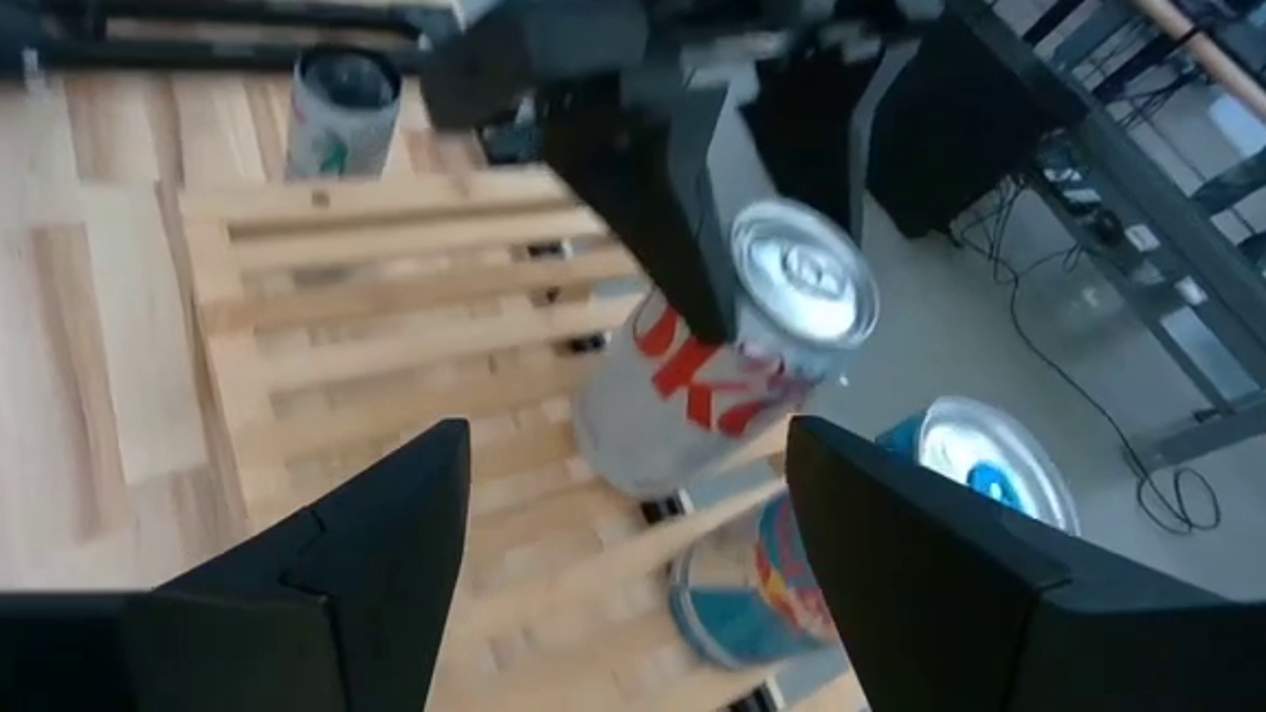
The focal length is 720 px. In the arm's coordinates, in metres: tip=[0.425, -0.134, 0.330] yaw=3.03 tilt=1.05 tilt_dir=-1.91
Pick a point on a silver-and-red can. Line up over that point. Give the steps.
Silver-and-red can: at (686, 396)
Where the gripper would land: below the image
Offset right in the image ≈ 0.059 m
Offset up in the image ≈ 0.066 m
Image right, in the arm's axes = (cos(yaw), sin(yaw)) = (cos(3.03), sin(3.03)) = (-0.994, 0.111)
Image up, in the arm's axes = (-sin(yaw), cos(yaw)) = (-0.111, -0.994)
Move = offset right × image right + offset up × image up = 0.059 × (-0.994, 0.111) + 0.066 × (-0.111, -0.994) = (-0.066, -0.059) m
New position = tip + move = (0.425, -0.134) + (-0.066, -0.059) = (0.359, -0.193) m
Length of the move = √((-0.066)² + (-0.059)²) = 0.089 m
Lined up before the move (within 0.02 m)? 0.089 ≥ 0.02, so no
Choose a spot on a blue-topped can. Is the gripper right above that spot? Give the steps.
Blue-topped can: at (959, 438)
Where the gripper would land: below the image
Offset right in the image ≈ 0.114 m
Offset up in the image ≈ 0.039 m
Image right, in the arm's axes = (cos(yaw), sin(yaw)) = (cos(3.03), sin(3.03)) = (-0.994, 0.111)
Image up, in the arm's axes = (-sin(yaw), cos(yaw)) = (-0.111, -0.994)
Move = offset right × image right + offset up × image up = 0.114 × (-0.994, 0.111) + 0.039 × (-0.111, -0.994) = (-0.118, -0.026) m
New position = tip + move = (0.425, -0.134) + (-0.118, -0.026) = (0.307, -0.160) m
Length of the move = √((-0.118)² + (-0.026)²) = 0.121 m
Lined up (within 0.02 m)? 0.121 ≥ 0.02, so no
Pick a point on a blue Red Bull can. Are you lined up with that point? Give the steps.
Blue Red Bull can: at (748, 605)
Where the gripper would land: below the image
Offset right in the image ≈ 0.099 m
Offset up in the image ≈ 0.016 m
Image right, in the arm's axes = (cos(yaw), sin(yaw)) = (cos(3.03), sin(3.03)) = (-0.994, 0.111)
Image up, in the arm's axes = (-sin(yaw), cos(yaw)) = (-0.111, -0.994)
Move = offset right × image right + offset up × image up = 0.099 × (-0.994, 0.111) + 0.016 × (-0.111, -0.994) = (-0.100, -0.005) m
New position = tip + move = (0.425, -0.134) + (-0.100, -0.005) = (0.325, -0.139) m
Length of the move = √((-0.100)² + (-0.005)²) = 0.100 m
Lined up (within 0.02 m)? 0.100 ≥ 0.02, so no
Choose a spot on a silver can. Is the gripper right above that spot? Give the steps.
Silver can: at (343, 75)
Where the gripper would land: below the image
Offset right in the image ≈ -0.077 m
Offset up in the image ≈ 0.287 m
Image right, in the arm's axes = (cos(yaw), sin(yaw)) = (cos(3.03), sin(3.03)) = (-0.994, 0.111)
Image up, in the arm's axes = (-sin(yaw), cos(yaw)) = (-0.111, -0.994)
Move = offset right × image right + offset up × image up = -0.077 × (-0.994, 0.111) + 0.287 × (-0.111, -0.994) = (0.045, -0.294) m
New position = tip + move = (0.425, -0.134) + (0.045, -0.294) = (0.470, -0.428) m
Length of the move = √(0.045² + (-0.294)²) = 0.297 m
Lined up (within 0.02 m)? 0.297 ≥ 0.02, so no
